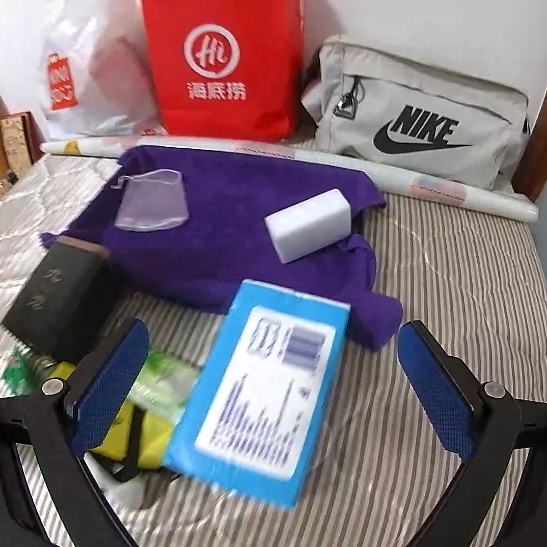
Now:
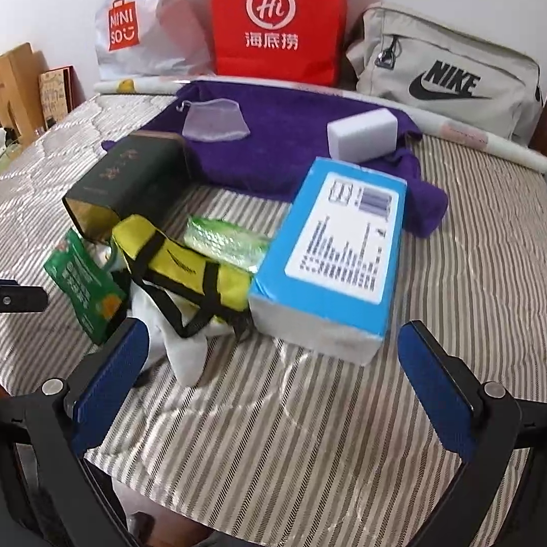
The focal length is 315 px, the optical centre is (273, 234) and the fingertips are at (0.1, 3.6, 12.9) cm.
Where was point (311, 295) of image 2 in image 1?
[220, 471]
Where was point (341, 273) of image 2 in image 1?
[252, 448]
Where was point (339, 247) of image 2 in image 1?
[254, 415]
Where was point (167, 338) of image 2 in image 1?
[106, 481]
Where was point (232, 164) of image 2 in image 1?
[165, 267]
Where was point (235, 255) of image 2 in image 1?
[157, 406]
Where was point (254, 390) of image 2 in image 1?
[190, 515]
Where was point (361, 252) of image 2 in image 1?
[278, 421]
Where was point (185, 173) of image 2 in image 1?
[114, 285]
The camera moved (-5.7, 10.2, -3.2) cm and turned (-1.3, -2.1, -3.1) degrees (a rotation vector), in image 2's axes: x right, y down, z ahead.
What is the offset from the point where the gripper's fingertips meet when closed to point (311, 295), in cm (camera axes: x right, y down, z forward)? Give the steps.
In image 1: (220, 471)
Lens distortion: too large to triangulate
Depth ~ 18.7 cm
Right of the camera = (x - centre x) * depth / focal length = (311 - 273) * 18.7 / 315 = 2.3 cm
Down from the camera = (y - centre y) * depth / focal length = (295 - 234) * 18.7 / 315 = 3.6 cm
Offset = (right, down, depth) - fingertips = (2.3, 3.6, 18.7) - (0.1, 3.6, 12.9) = (2.2, 0.0, 5.8) cm
Would closing now pinch that exact spot? no
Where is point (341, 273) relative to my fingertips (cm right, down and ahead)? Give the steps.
In image 1: (252, 448)
Lens distortion: too large to triangulate
Depth ~ 19.7 cm
Right of the camera ~ 4.4 cm
Down from the camera ~ 2.5 cm
Offset = (right, down, depth) - fingertips = (4.4, 2.5, 19.7) - (0.1, 3.6, 12.9) = (4.3, -1.1, 6.8) cm
Would closing now pinch that exact spot? no
